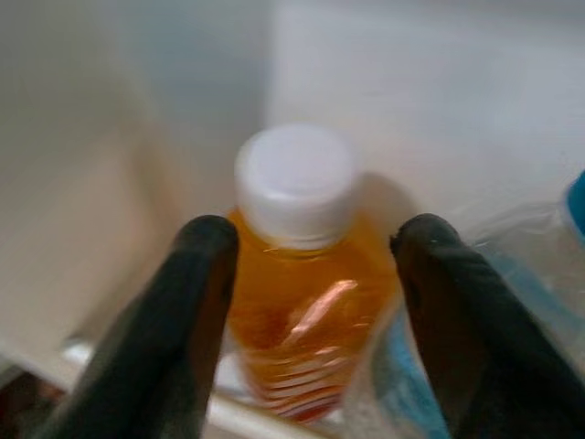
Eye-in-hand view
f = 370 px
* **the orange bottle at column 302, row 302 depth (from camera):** 110 millimeters.
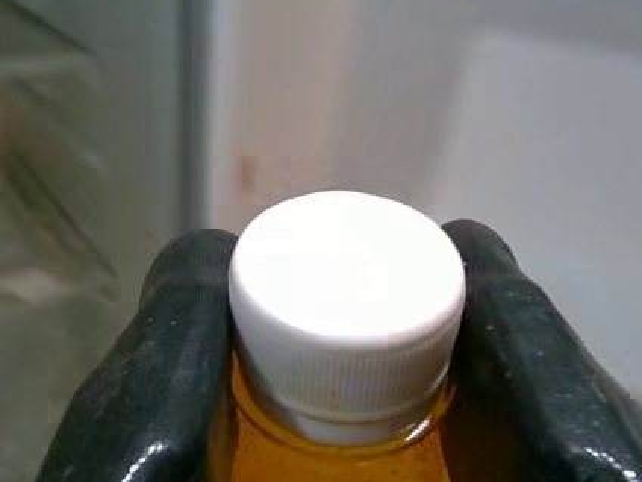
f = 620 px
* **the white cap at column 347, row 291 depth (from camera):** 69 millimeters.
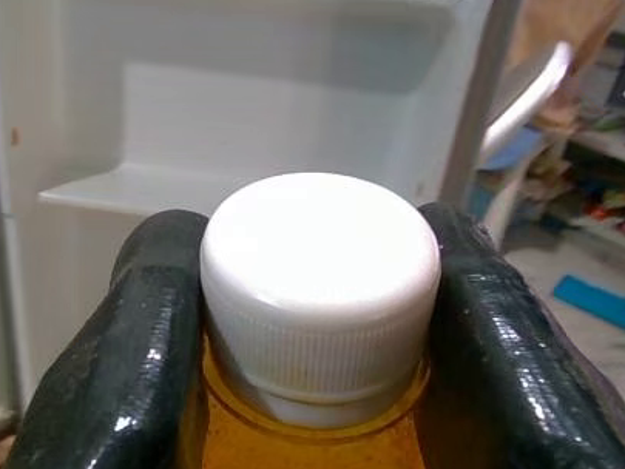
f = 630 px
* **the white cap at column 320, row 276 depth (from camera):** 68 millimeters.
